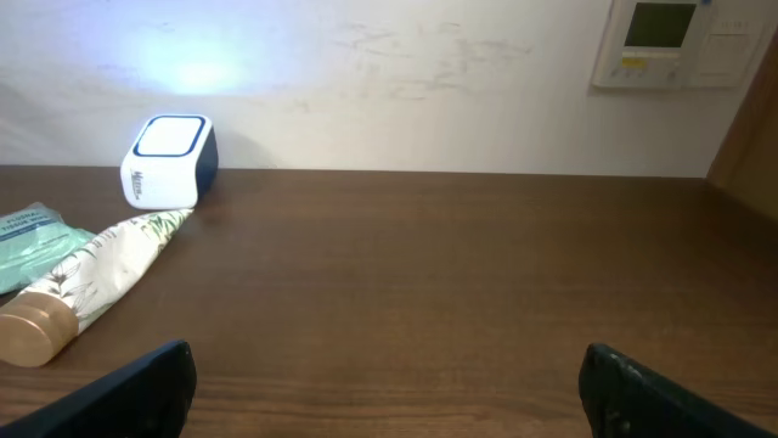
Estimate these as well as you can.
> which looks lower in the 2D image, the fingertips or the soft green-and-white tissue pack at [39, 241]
the fingertips
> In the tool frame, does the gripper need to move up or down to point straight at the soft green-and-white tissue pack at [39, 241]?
down
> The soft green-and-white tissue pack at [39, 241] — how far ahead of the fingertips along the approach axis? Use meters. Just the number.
0.250
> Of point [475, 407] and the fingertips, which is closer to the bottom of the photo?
point [475, 407]
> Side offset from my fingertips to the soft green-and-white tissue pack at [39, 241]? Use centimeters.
left 32.7
